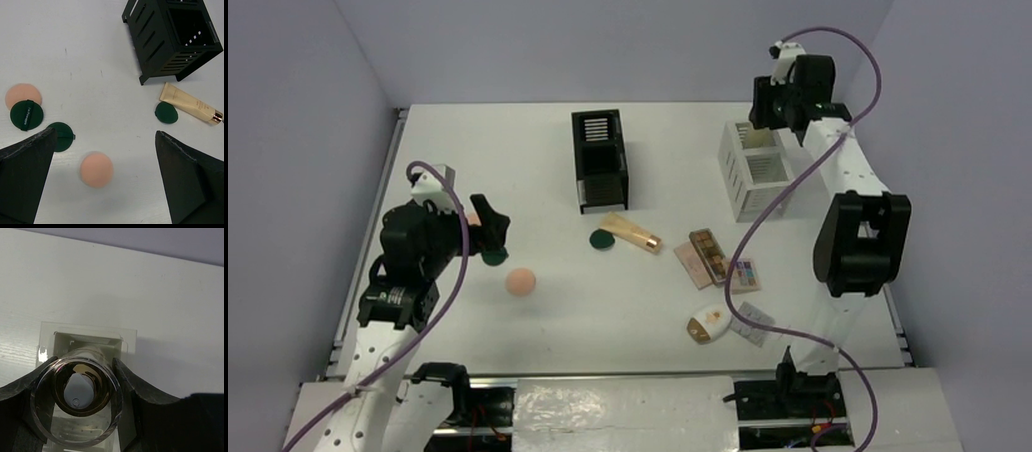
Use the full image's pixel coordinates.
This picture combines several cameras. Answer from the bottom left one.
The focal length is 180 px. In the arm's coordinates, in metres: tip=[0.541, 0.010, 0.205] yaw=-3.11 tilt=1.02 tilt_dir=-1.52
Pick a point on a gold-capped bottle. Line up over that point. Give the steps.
Gold-capped bottle: at (76, 392)
Going straight down, the gripper lands at: (84, 362)
Offset right in the picture ≈ -0.001 m
Offset up in the picture ≈ -0.018 m
Picture right, in the arm's axes = (cos(yaw), sin(yaw)) = (cos(-3.11), sin(-3.11)) = (-1.000, -0.032)
Picture up, in the arm's axes = (-sin(yaw), cos(yaw)) = (0.032, -1.000)
Move = offset right × picture right + offset up × picture up = -0.001 × (-1.000, -0.032) + (-0.018) × (0.032, -1.000) = (0.000, 0.018) m
Goal = tip + move = (0.541, 0.010) + (0.000, 0.018) = (0.541, 0.028) m
Distance to move = √(0.000² + 0.018²) = 0.018 m
Already lined up (within 0.02 m)? 0.018 < 0.02, so yes
